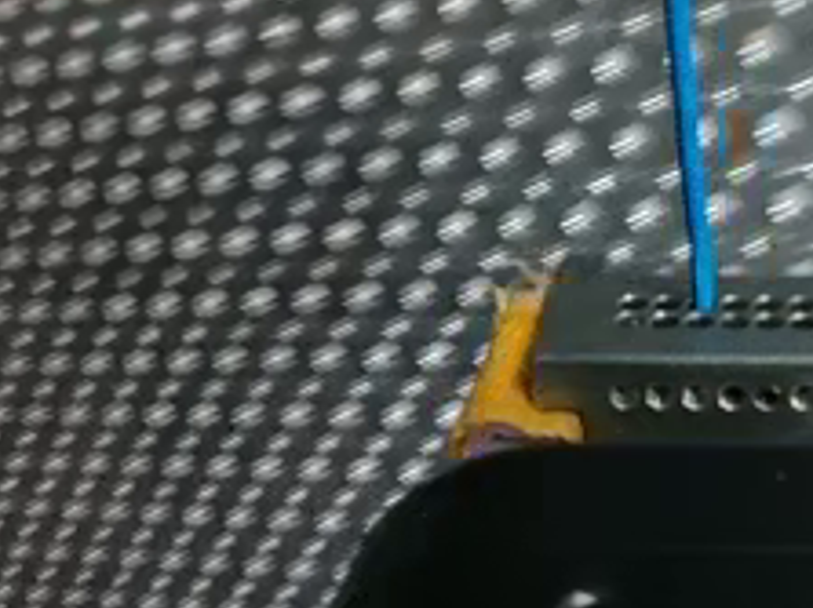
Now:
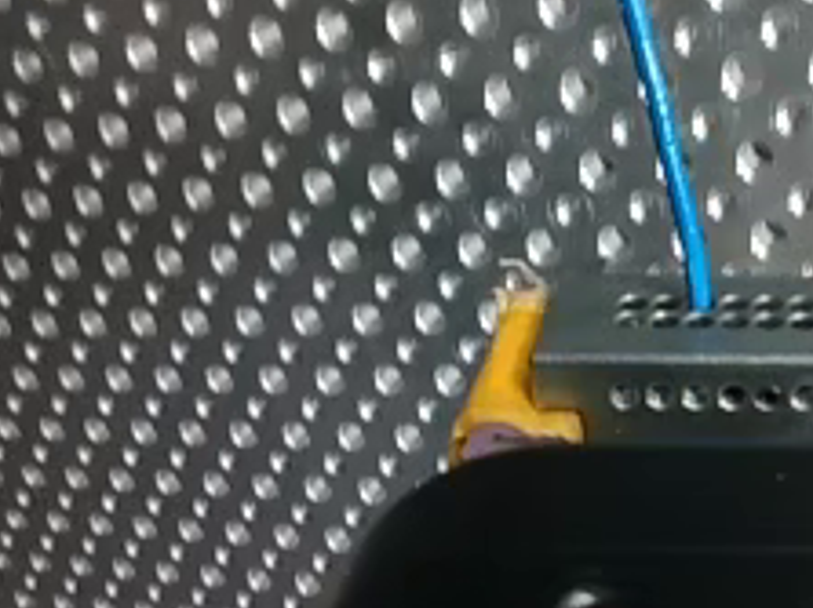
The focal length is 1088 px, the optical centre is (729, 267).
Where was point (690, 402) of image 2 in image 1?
moved
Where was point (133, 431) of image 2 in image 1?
out of view
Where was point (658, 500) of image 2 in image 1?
on the gripper
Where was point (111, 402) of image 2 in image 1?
out of view
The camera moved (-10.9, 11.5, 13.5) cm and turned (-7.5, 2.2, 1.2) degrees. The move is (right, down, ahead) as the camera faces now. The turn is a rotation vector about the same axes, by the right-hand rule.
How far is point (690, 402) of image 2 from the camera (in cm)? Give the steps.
Match in image 1: it moved, so can't triangulate
Estimated depth ≈ 11.9 cm
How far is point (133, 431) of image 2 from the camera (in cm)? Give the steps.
Match in image 1: out of view, so can't triangulate
Estimated depth ≈ 36.1 cm
